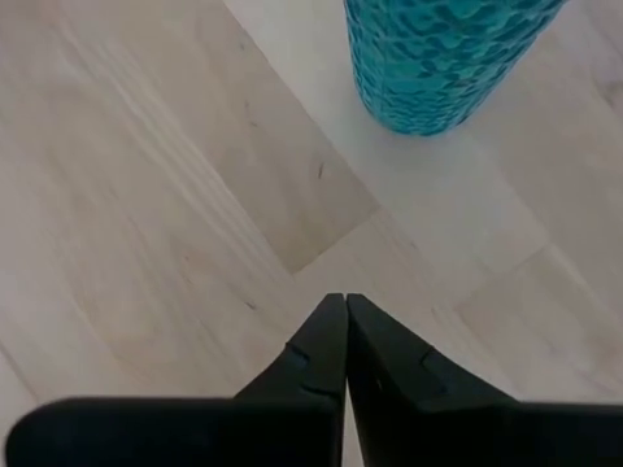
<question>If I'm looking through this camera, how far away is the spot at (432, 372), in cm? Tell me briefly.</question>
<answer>The depth of the spot at (432, 372) is 6.5 cm.</answer>
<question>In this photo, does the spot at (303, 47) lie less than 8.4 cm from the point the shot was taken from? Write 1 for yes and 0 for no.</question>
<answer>0</answer>
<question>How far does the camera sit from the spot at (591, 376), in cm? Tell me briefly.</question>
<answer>In camera coordinates, the spot at (591, 376) has a depth of 16.6 cm.</answer>
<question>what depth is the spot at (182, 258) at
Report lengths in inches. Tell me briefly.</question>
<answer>The spot at (182, 258) is at a depth of 7.5 in.</answer>
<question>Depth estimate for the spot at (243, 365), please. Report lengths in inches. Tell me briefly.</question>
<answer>In this image, the depth of the spot at (243, 365) is roughly 7.4 in.</answer>
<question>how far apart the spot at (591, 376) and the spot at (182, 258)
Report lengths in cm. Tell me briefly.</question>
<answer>Taking depth into account, the spot at (591, 376) and the spot at (182, 258) are 17.8 cm apart.</answer>
